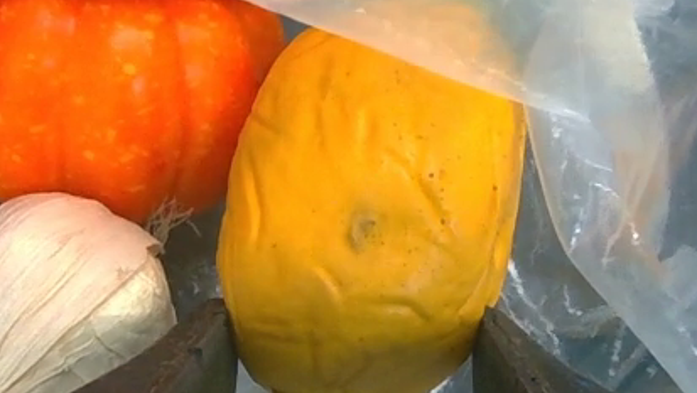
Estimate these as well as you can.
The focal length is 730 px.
Could you estimate how far the white garlic bulb is from the camera? If it isn't there, say None.
Answer:
The range from the camera to the white garlic bulb is 130 mm.
Please tell me the depth of the orange pumpkin at (76, 68) as seen from the camera. If it isn't there, say None.
Answer:
Judging by eye, the orange pumpkin at (76, 68) is 143 mm from the camera.
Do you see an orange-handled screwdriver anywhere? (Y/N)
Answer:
N
Find the yellow fruit. Give the pixel, then the depth in millimetres. If it isn't there, say None.
Answer:
(372, 247), 120 mm
